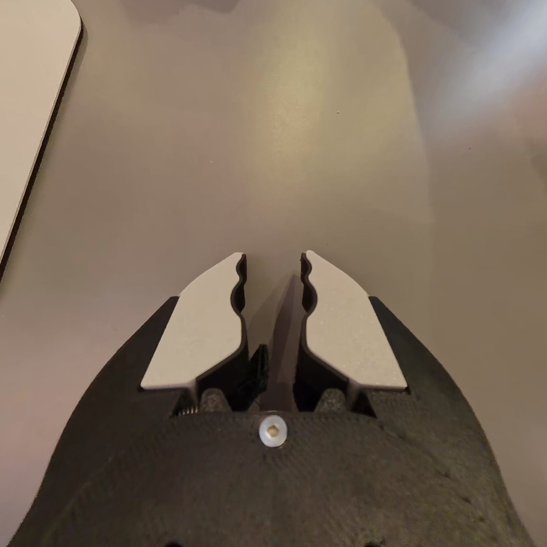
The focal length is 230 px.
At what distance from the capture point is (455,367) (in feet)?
0.529

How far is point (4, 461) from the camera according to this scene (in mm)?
108

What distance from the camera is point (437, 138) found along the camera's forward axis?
7.75 inches

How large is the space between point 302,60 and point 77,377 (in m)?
0.266

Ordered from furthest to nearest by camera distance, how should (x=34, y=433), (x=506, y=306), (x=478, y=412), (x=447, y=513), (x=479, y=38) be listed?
(x=479, y=38)
(x=506, y=306)
(x=478, y=412)
(x=34, y=433)
(x=447, y=513)

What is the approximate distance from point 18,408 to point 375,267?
21.5 cm

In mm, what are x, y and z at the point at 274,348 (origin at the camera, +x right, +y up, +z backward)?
(0, -46, -140)

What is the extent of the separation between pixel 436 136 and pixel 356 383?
0.231m

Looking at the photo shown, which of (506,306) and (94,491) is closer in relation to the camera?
(94,491)

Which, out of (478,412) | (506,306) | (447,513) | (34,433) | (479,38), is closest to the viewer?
(447,513)

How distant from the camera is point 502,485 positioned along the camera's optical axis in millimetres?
45

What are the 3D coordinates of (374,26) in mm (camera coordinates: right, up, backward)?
(91, 223, -207)

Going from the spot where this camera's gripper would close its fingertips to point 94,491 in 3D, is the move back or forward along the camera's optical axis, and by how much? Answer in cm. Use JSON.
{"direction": "back", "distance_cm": 10.2}

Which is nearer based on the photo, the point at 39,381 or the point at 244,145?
the point at 39,381

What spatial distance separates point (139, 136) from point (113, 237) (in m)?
0.069

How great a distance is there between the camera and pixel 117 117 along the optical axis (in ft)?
0.488

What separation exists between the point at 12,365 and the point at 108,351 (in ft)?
0.141

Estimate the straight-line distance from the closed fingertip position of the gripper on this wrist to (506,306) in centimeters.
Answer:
18.6

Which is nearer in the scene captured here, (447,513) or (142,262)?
(447,513)

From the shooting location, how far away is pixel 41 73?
0.140m

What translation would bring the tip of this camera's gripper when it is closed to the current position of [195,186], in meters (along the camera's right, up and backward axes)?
(-0.052, 0.046, -0.007)

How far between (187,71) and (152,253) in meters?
0.135

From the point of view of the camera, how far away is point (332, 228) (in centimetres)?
16.2

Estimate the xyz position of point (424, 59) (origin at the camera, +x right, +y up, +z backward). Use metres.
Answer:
(0.139, 0.197, -0.211)

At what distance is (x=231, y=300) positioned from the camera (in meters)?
0.091

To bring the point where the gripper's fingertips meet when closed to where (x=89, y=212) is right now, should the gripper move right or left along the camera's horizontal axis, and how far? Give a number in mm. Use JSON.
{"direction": "left", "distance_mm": 109}

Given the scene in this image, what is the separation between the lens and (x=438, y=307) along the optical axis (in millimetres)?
168
